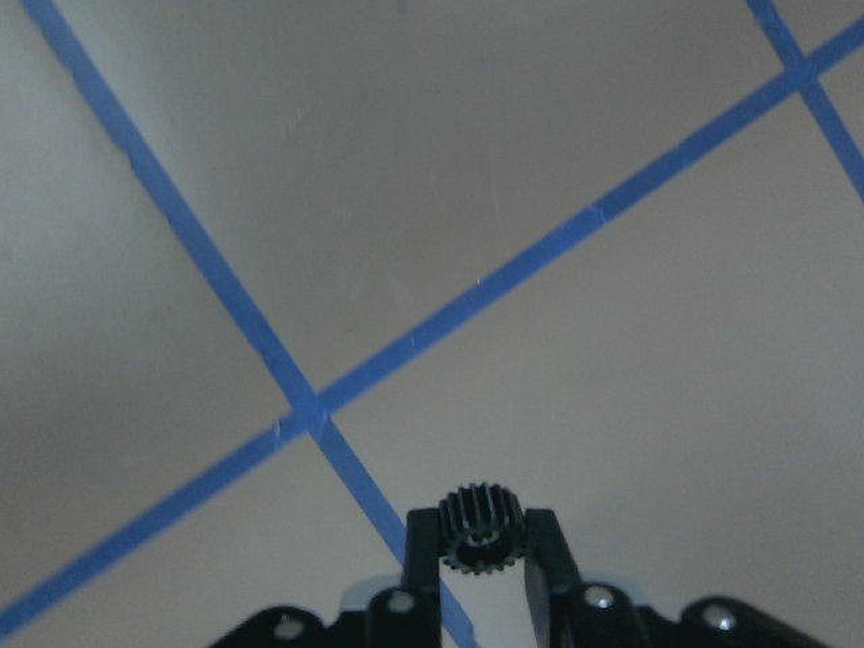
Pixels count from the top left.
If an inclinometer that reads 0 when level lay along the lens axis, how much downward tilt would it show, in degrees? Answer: 85 deg.
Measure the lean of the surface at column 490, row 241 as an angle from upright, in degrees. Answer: 90 deg.
